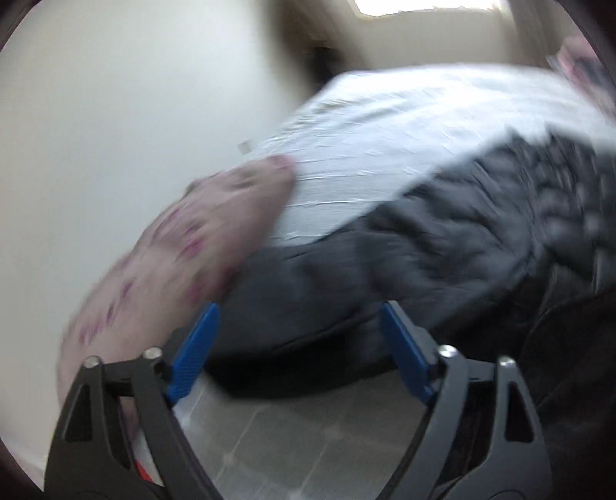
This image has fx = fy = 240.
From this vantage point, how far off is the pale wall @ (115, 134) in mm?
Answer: It's roughly 773mm from the lens.
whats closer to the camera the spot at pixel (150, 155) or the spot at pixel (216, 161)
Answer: Closer: the spot at pixel (150, 155)
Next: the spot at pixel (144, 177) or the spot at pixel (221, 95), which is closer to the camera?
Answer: Going with the spot at pixel (144, 177).
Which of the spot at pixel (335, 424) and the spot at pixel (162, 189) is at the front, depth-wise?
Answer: The spot at pixel (335, 424) is the nearer one.
